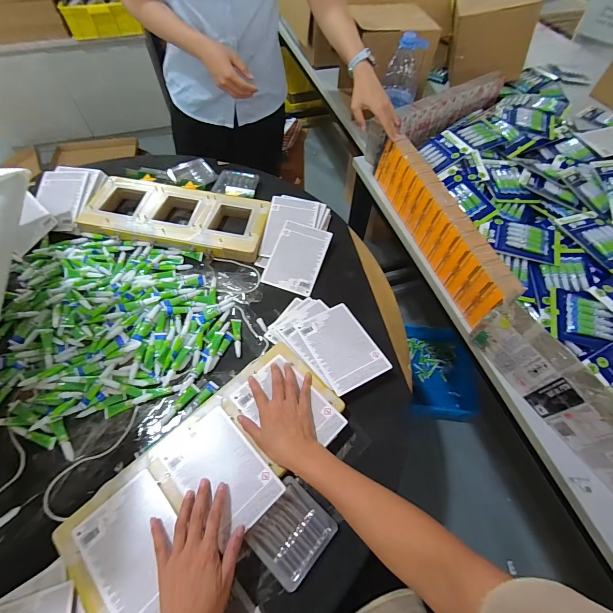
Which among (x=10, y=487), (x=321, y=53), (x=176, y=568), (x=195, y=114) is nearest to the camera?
(x=176, y=568)

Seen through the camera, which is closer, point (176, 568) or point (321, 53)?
point (176, 568)

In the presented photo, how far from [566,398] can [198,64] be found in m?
1.056

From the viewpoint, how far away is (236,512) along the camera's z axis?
18.36 inches

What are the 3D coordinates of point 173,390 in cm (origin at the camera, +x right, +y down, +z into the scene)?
(-24.0, 15.1, 58.9)

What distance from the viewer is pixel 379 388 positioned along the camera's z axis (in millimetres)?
595

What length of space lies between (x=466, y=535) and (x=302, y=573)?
0.988 m

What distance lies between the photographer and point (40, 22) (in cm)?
168.1

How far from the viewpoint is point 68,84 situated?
1.933m

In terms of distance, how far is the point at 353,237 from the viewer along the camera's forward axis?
0.806 meters

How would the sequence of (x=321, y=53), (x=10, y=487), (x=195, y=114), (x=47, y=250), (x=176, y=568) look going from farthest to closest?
(x=321, y=53)
(x=195, y=114)
(x=47, y=250)
(x=10, y=487)
(x=176, y=568)

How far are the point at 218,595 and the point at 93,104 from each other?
2618 millimetres

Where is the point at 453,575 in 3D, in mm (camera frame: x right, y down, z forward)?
(144, 264, 320)

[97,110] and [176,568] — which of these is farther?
[97,110]

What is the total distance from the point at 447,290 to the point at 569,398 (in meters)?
0.286

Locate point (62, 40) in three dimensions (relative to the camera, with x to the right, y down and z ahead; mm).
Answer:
(-1321, -1442, 1777)

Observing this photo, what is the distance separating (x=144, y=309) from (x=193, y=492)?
34.8 cm

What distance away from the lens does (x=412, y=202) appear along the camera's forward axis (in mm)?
774

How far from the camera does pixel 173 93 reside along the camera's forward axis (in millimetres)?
887

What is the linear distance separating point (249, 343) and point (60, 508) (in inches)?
15.05

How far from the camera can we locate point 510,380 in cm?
60.3

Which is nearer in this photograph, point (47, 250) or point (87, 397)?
point (87, 397)

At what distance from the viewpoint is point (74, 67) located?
1890 millimetres
